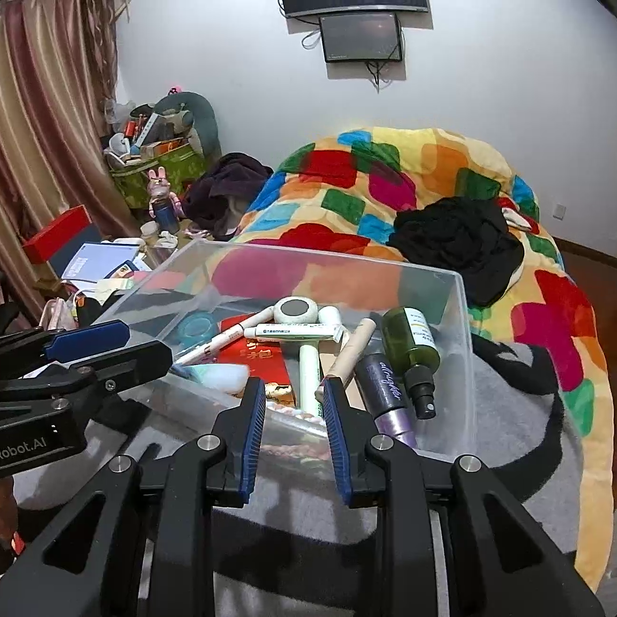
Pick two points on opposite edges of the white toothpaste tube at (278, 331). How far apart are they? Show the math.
Real size ≈ 8.3 cm
Edges: (244, 331), (342, 333)
Size in pixels = √((342 − 244)² + (333 − 331)²) = 98 px
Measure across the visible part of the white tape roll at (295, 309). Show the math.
Real size ≈ 3.8 cm
Edges: (274, 310), (317, 310)
Size in pixels = 317 − 274 = 43 px
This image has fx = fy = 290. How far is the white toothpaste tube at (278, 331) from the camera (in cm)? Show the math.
Depth = focal length × real size ÷ size in pixels = 290 × 8.3 ÷ 98 = 24.6 cm
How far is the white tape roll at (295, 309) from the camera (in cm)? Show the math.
Depth = focal length × real size ÷ size in pixels = 290 × 3.8 ÷ 43 = 25.6 cm
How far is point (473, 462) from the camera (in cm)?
6.4
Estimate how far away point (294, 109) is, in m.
1.365
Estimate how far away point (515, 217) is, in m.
0.545
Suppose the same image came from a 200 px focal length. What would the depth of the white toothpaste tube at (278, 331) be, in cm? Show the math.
Depth = focal length × real size ÷ size in pixels = 200 × 8.3 ÷ 98 = 16.9 cm
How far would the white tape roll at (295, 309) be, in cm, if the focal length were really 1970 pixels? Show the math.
Depth = focal length × real size ÷ size in pixels = 1970 × 3.8 ÷ 43 = 174.1 cm
